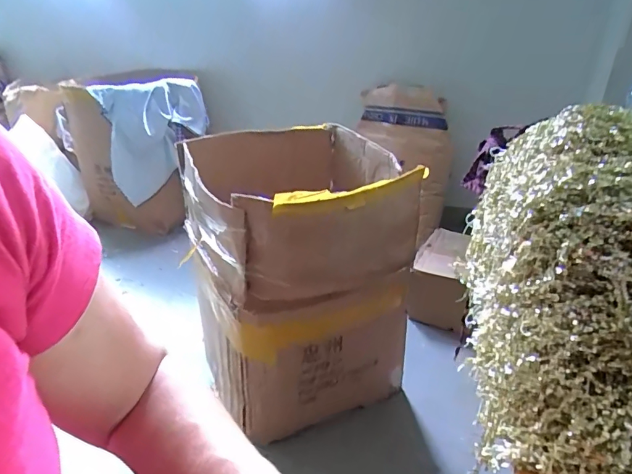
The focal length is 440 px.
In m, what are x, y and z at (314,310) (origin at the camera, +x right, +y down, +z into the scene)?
(-0.003, 0.152, 0.917)

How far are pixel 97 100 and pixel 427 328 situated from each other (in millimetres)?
1401

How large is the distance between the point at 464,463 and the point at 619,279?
1025 millimetres

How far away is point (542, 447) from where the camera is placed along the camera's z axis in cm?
36.8

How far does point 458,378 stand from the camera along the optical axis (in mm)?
1280

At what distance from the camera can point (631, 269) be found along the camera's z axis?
353mm

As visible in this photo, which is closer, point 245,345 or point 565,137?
point 565,137

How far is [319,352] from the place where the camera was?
0.98 meters

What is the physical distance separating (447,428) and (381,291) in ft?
1.82

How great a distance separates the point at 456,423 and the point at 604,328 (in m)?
1.02

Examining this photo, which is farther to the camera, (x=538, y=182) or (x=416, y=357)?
(x=416, y=357)

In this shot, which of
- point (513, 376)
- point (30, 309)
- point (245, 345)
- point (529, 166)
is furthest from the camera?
point (245, 345)

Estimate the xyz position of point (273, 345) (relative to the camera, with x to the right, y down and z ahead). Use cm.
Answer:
(-8.5, 21.5, 86.8)

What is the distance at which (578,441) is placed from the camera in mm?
355

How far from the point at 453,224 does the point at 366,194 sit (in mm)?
1162

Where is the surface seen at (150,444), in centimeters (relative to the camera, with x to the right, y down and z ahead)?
(-11.7, 14.6, 31.1)

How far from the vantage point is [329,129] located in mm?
1112

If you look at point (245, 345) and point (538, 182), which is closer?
point (538, 182)

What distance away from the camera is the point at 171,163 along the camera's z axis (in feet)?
5.46

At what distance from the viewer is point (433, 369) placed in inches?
53.58

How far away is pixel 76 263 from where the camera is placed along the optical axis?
24.6 centimetres

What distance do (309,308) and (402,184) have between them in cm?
31.4

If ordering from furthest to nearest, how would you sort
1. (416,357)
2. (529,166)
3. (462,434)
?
(416,357) → (462,434) → (529,166)
